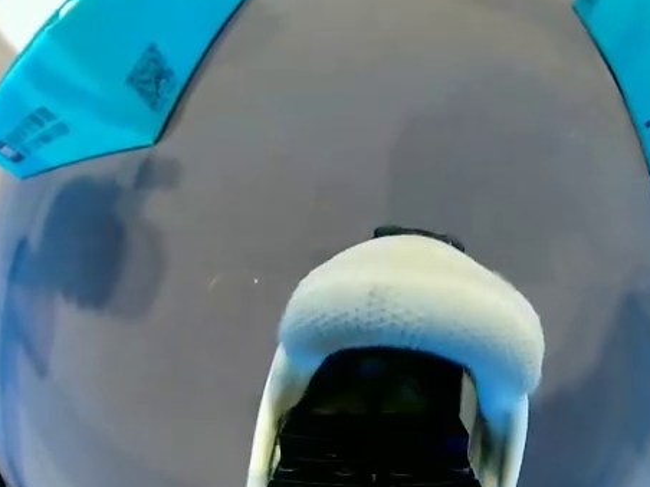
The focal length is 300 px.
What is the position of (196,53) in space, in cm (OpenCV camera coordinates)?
(-12.6, -17.5, 22.2)

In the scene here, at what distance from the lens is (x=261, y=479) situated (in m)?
0.064

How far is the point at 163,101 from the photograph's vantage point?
0.663 ft

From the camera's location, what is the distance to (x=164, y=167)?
0.201 m

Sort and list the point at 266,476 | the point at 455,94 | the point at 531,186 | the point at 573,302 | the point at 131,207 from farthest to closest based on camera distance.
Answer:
the point at 131,207, the point at 455,94, the point at 531,186, the point at 573,302, the point at 266,476

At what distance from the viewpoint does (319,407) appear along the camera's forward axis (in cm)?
7.0

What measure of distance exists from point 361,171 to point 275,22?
198 mm

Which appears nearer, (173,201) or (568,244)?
(568,244)

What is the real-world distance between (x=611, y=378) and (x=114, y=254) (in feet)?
1.165

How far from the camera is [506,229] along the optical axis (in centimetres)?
14.8

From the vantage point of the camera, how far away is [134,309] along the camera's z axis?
175mm

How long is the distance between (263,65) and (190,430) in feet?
0.869

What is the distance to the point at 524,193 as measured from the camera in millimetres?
151

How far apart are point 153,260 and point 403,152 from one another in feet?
0.571

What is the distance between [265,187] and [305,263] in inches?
2.13

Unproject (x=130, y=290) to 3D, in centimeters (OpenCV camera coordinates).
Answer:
(-13.9, 2.9, 17.9)

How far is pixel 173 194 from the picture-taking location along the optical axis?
0.192 meters

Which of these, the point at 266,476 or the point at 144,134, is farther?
the point at 144,134

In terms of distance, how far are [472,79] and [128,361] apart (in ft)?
1.027

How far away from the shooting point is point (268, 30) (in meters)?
0.229

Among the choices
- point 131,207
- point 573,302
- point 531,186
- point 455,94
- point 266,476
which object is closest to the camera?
point 266,476

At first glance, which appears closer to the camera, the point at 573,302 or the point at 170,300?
the point at 573,302

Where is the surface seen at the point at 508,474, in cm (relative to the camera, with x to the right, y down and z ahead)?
(4.5, 6.0, 5.0)
